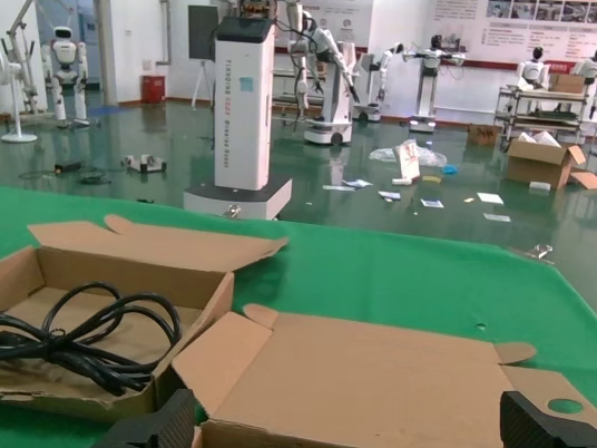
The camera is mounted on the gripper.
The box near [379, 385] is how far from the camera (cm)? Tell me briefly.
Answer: The camera is separated from the box near [379, 385] by 36.2 centimetres.
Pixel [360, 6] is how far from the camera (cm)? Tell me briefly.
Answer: The camera is separated from pixel [360, 6] by 641.2 centimetres.
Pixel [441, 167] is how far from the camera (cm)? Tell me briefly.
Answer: The camera is separated from pixel [441, 167] by 470.1 centimetres.
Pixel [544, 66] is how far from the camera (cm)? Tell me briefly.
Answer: The camera is separated from pixel [544, 66] by 547.5 centimetres.
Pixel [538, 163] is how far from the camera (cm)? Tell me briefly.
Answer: The camera is separated from pixel [538, 163] by 434.4 centimetres.
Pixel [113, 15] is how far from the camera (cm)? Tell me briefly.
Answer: The camera is separated from pixel [113, 15] by 610.4 centimetres.
